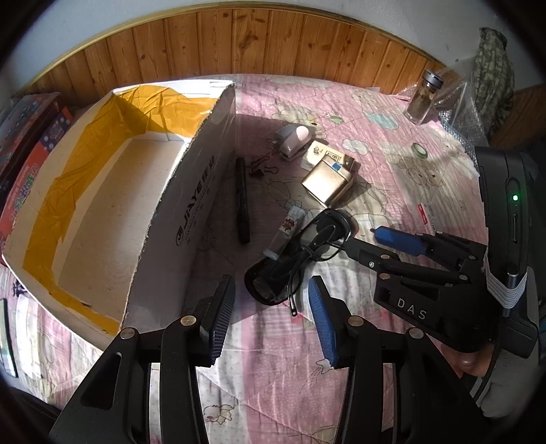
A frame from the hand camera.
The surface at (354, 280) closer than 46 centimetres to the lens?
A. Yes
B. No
A
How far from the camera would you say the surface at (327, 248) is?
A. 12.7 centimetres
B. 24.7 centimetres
B
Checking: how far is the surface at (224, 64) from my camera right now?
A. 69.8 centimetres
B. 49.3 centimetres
B
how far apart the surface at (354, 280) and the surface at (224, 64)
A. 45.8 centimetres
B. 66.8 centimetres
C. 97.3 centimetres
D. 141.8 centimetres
B
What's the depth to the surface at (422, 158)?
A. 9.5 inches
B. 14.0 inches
B
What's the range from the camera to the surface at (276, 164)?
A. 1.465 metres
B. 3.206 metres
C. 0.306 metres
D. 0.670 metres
C
